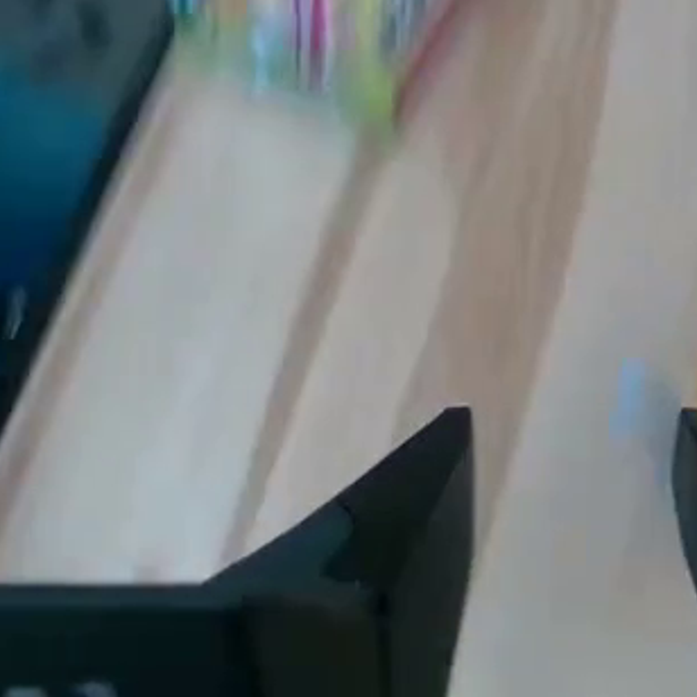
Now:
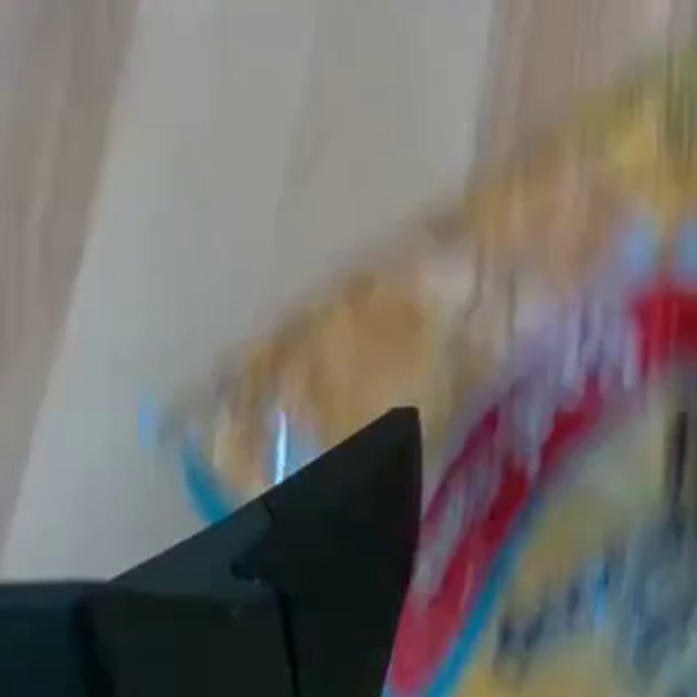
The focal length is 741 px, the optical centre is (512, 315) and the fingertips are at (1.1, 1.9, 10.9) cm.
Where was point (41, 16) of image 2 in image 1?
[538, 125]
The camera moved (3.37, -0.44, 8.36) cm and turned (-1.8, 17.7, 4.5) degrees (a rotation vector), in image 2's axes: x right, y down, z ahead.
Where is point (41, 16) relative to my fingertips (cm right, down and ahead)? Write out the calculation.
In image 1: (538, 125)
Lens distortion: small
Corrected for the turn = (538, 125) rotated by (1.8, -17.7, -4.5) degrees = (286, 99)
Shift in x = 286 - 41 = 245 px
Pixels from centre = 286 - 512 = -226 px
Depth = (focal length * move right - pixels from centre * move ahead) / shift = (741 * 3.37 - (-226) * 8.36) / 245 = (2497.17 - (-1889.36)) / 245 = 4386.53 / 245 = 17.9 cm
Right of the camera = (x - centre x) * depth / focal length = (41 - 512) * 17.9 / 741 = -11.4 cm
Down from the camera = (y - centre y) * depth / focal length = (16 - 315) * 17.9 / 741 = -7.2 cm
From the fingertips = (right, down, depth) - fingertips = (-11.4, -7.2, 17.9) - (1.1, 1.9, 10.9) = (-12.5, -9.1, 7.0) cm
Between the fingers? no
